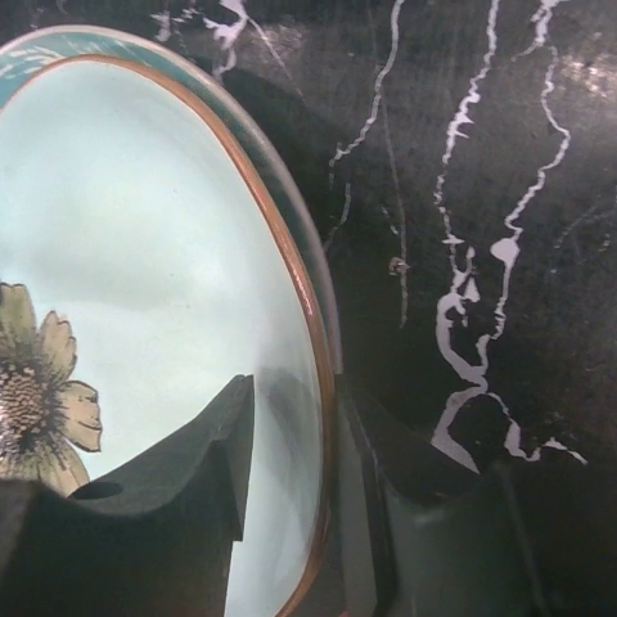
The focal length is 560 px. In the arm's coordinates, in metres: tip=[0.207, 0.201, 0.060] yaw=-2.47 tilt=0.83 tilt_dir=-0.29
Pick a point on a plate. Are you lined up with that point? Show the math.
Plate: pixel (99, 198)
Spot straight below the gripper: (284, 372)
Error right in the image ≈ -0.082 m
Error up in the image ≈ 0.047 m
Image right, in the arm's axes = (cos(yaw), sin(yaw)) = (cos(-2.47), sin(-2.47)) = (-0.783, -0.622)
Image up, in the arm's axes = (-sin(yaw), cos(yaw)) = (0.622, -0.783)
Move = error right · image right + error up · image up = -0.082 · (-0.783, -0.622) + 0.047 · (0.622, -0.783) = (0.093, 0.014) m
Goal = tip + move = (0.207, 0.201) + (0.093, 0.014) = (0.300, 0.215) m
Length of the move = √(0.093² + 0.014²) = 0.094 m
Lined up (within 0.02 m)? 0.094 ≥ 0.02, so no
